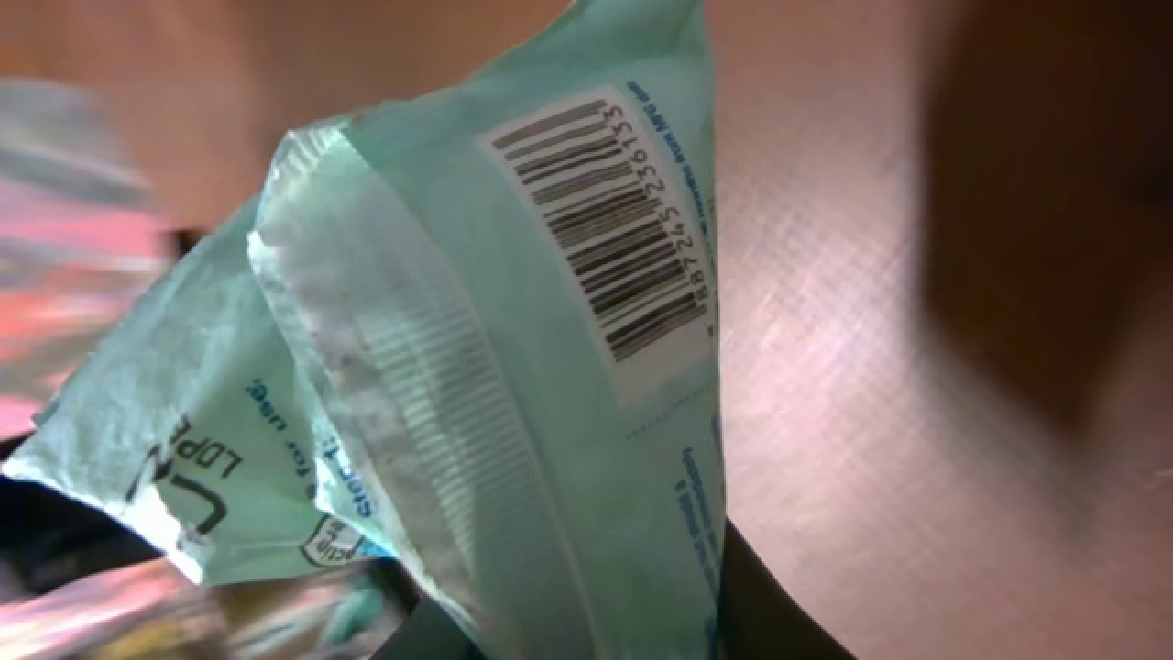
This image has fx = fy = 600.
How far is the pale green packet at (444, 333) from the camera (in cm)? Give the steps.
Physical span ≈ 4.7 cm
Edges: (287, 338), (715, 327)
Span in pixels = √((715 − 287)² + (338 − 327)²) = 428 px
Depth = focal length × physical span ÷ span in pixels = 600 × 4.7 ÷ 428 = 6.6 cm
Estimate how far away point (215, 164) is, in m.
0.41
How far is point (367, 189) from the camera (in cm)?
6.1
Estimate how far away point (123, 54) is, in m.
0.49
